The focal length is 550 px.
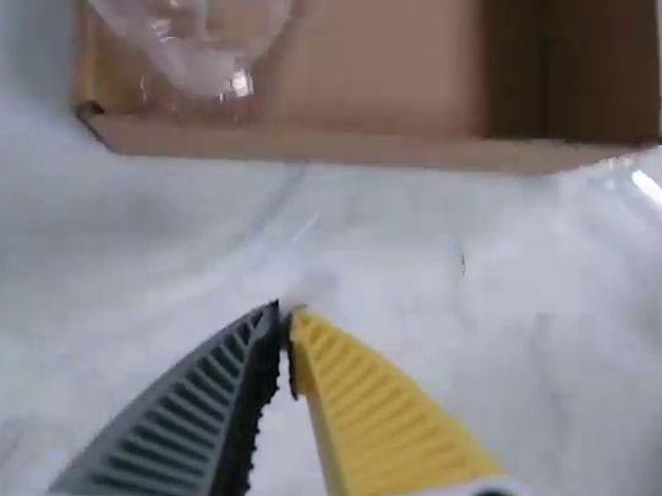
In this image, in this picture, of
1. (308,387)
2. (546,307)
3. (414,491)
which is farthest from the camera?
(546,307)

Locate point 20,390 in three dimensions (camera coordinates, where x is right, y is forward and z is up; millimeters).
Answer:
(-94, 168, -43)

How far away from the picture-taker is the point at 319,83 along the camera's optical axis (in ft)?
0.640

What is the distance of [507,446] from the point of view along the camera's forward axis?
0.199 m

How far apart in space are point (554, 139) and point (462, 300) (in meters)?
0.070

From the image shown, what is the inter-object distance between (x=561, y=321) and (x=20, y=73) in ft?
0.672

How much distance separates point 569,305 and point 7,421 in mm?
191

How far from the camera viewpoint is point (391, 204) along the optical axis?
197 mm

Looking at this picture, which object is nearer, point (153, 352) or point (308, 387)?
point (308, 387)

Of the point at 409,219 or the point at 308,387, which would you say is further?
the point at 409,219

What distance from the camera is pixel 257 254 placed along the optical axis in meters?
0.187

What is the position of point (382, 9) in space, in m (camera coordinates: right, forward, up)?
(0.019, 0.203, 0.088)

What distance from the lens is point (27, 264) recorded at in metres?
0.172

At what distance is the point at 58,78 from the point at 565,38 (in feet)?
0.574

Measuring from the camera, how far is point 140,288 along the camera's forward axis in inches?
7.02

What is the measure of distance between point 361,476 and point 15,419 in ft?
0.426

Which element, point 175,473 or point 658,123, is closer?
point 175,473

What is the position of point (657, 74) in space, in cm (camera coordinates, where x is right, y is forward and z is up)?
(9.4, 15.9, 5.0)

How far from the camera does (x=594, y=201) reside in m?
0.212

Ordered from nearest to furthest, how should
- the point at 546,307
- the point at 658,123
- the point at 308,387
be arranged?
the point at 308,387 < the point at 658,123 < the point at 546,307

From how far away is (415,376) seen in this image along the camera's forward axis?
194mm

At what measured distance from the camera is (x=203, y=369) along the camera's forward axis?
107 millimetres

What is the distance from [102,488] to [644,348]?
20.1cm
